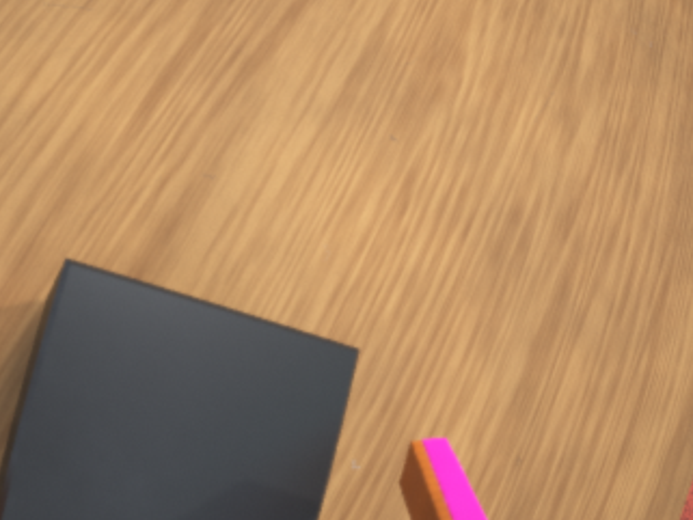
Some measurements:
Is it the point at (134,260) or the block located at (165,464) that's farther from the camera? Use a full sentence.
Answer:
When the point at (134,260) and the block located at (165,464) are compared by camera distance, the farther is the point at (134,260).
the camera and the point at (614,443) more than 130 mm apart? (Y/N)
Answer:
Y
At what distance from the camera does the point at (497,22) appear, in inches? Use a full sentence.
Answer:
Seen from the camera, the point at (497,22) lies at a depth of 10.3 in.
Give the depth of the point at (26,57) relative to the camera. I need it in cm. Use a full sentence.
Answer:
In camera coordinates, the point at (26,57) has a depth of 17.0 cm.
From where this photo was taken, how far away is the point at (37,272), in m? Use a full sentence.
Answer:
The range from the camera to the point at (37,272) is 0.162 m.
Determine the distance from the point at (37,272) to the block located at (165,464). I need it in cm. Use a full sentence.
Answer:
The direct distance between the point at (37,272) and the block located at (165,464) works out to 7.9 cm.
